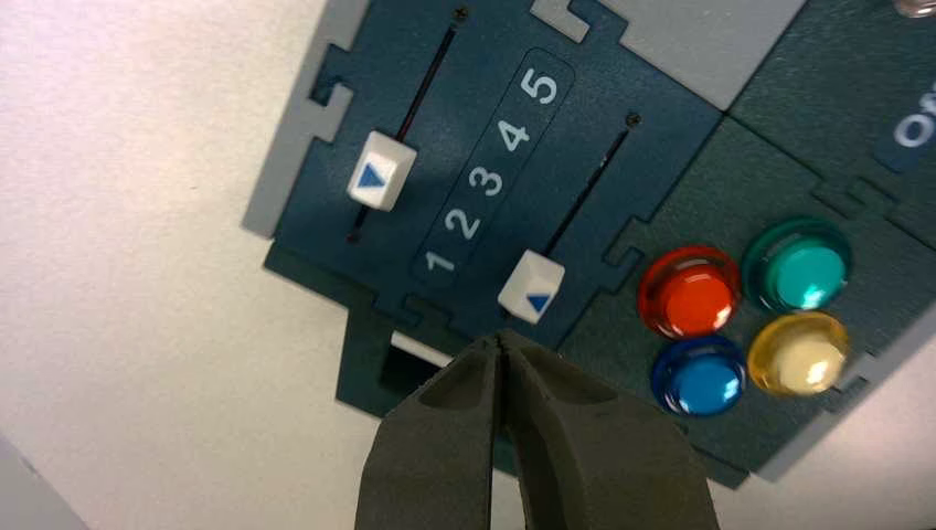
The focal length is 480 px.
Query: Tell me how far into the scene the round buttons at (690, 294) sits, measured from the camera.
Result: 149 mm.
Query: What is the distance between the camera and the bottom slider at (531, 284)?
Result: Around 141 mm.
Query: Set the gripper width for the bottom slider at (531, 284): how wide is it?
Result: The bottom slider at (531, 284): about 15 mm.
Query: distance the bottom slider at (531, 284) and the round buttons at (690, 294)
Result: Somewhere around 51 mm.
